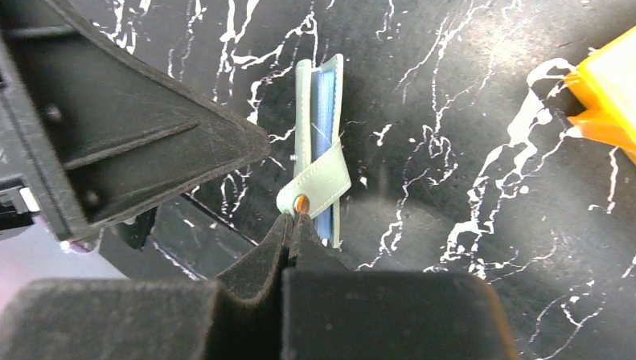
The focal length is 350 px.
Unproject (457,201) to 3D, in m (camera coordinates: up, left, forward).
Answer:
(-0.014, -0.090, 0.224)

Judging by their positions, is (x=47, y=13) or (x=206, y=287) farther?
(x=47, y=13)

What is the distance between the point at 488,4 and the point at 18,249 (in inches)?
22.39

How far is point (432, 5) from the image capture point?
20.6 cm

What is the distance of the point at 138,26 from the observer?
0.289 metres

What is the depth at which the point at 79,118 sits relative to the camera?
115mm

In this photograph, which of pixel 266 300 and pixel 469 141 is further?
pixel 469 141

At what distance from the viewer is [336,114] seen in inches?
7.53

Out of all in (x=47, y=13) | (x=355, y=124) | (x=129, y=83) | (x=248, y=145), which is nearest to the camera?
(x=47, y=13)

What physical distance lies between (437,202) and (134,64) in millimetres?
188

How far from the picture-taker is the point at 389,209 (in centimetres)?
24.2

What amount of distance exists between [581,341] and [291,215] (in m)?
0.205

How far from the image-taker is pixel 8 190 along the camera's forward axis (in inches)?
4.50

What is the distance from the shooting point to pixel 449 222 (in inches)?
9.02

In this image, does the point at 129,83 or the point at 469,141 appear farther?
the point at 469,141

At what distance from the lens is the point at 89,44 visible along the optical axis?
11.1 cm

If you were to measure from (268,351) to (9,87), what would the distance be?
0.333 feet

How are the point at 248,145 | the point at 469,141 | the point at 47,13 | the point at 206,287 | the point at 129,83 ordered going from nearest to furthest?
the point at 206,287 < the point at 47,13 < the point at 129,83 < the point at 248,145 < the point at 469,141

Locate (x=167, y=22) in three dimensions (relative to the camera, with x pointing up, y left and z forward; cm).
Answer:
(12.7, 12.2, 27.8)

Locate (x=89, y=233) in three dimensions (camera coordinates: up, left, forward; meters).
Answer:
(-0.018, 0.077, 0.115)

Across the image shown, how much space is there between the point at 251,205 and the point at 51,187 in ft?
0.600

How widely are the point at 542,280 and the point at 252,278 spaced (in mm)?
209

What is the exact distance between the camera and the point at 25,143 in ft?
0.329
